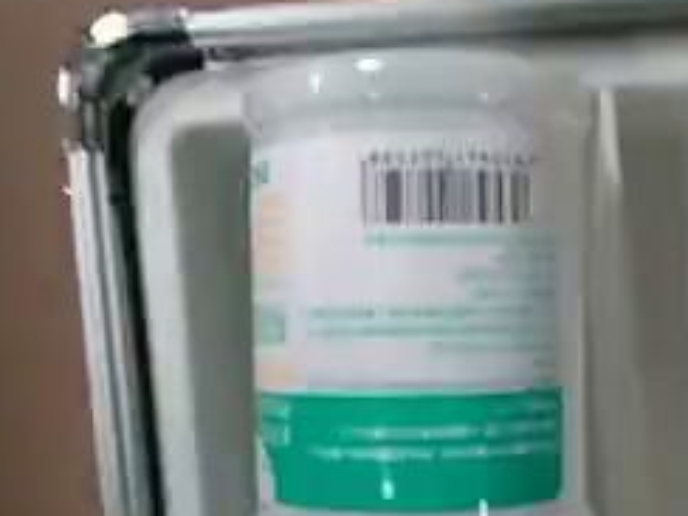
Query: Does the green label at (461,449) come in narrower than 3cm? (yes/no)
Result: Yes
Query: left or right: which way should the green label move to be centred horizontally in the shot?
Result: Left
